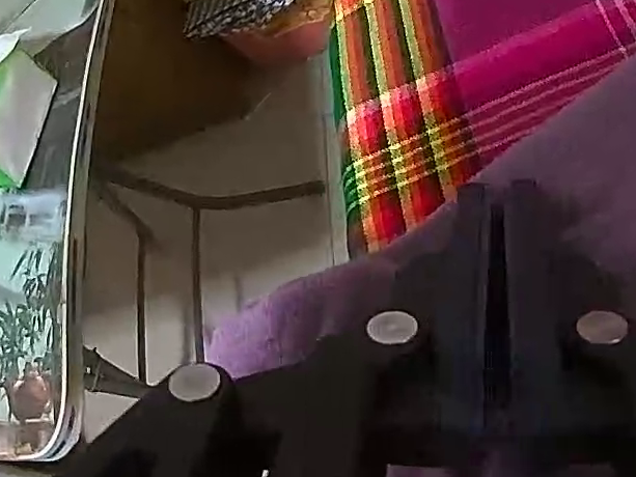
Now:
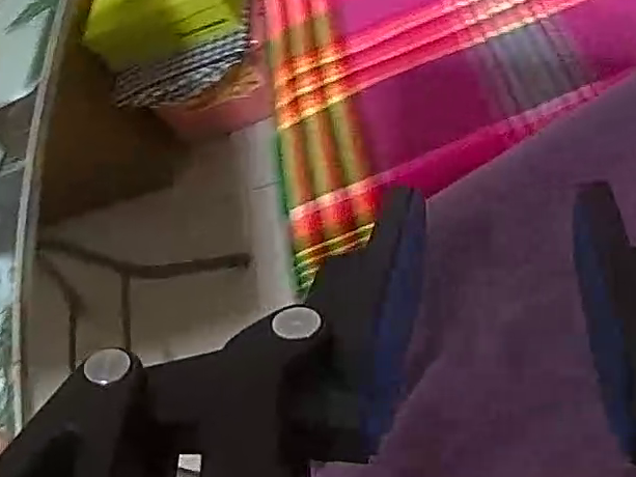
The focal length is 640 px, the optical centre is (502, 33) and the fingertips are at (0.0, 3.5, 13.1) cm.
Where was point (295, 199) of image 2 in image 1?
[351, 99]
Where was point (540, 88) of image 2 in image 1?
out of view
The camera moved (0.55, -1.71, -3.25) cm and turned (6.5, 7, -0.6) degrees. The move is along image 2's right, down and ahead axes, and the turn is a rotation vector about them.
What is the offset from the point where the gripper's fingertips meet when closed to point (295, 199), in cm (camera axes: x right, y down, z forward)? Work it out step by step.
Match in image 1: (351, 99)
Lens distortion: too large to triangulate
Estimated depth ≈ 18.9 cm
Right of the camera ≈ -6.5 cm
Down from the camera ≈ 5.2 cm
Offset = (right, down, depth) - fingertips = (-6.5, 5.2, 18.9) - (0.0, 3.5, 13.1) = (-6.5, 1.7, 5.8) cm
Between the fingers? no
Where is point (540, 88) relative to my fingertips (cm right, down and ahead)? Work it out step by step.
Match in image 1: out of view, so can't triangulate
Estimated depth ≈ 20.0 cm
Right of the camera = (x - centre x) · depth / focal length = (540 - 502) · 20.0 / 640 = 1.2 cm
Down from the camera = (y - centre y) · depth / focal length = (88 - 33) · 20.0 / 640 = 1.7 cm
Offset = (right, down, depth) - fingertips = (1.2, 1.7, 20.0) - (0.0, 3.5, 13.1) = (1.2, -1.8, 6.9) cm
Between the fingers? no
